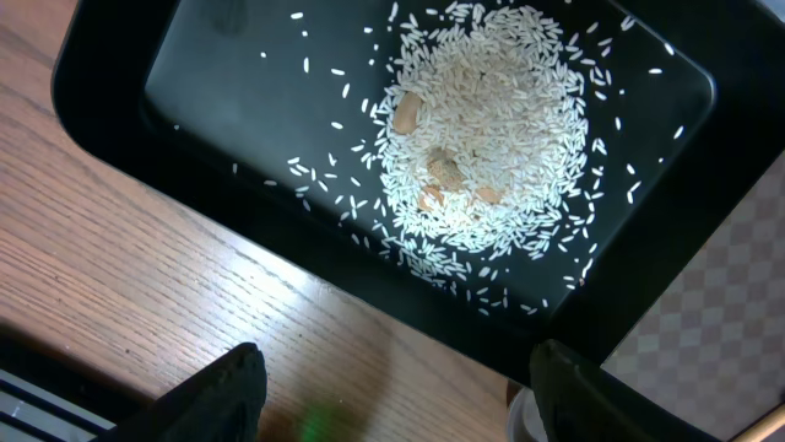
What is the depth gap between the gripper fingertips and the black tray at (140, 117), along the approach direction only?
0.125 m from the fingertips.

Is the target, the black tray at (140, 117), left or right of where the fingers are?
The answer is left.

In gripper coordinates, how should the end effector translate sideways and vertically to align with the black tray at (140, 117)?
Move 0.124 m left and 0.033 m up.

